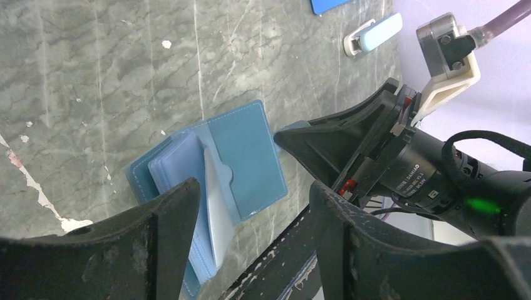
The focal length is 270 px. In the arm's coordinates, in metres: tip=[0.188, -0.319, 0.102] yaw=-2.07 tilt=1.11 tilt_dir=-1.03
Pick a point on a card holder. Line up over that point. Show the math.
Card holder: at (247, 156)
Going straight down, the gripper lands at: (172, 172)
Offset right in the picture ≈ 0.070 m
Offset up in the picture ≈ 0.013 m
Picture right, in the arm's axes = (cos(yaw), sin(yaw)) = (cos(-2.07), sin(-2.07)) = (-0.479, -0.878)
Picture up, in the arm's axes = (-sin(yaw), cos(yaw)) = (0.878, -0.479)
Move = offset right * picture right + offset up * picture up = 0.070 * (-0.479, -0.878) + 0.013 * (0.878, -0.479) = (-0.022, -0.068) m
New position = tip + move = (0.188, -0.319) + (-0.022, -0.068) = (0.166, -0.387) m
Length of the move = sqrt((-0.022)^2 + (-0.068)^2) = 0.071 m
Lined up before the move (within 0.02 m)? 0.071 >= 0.02, so no
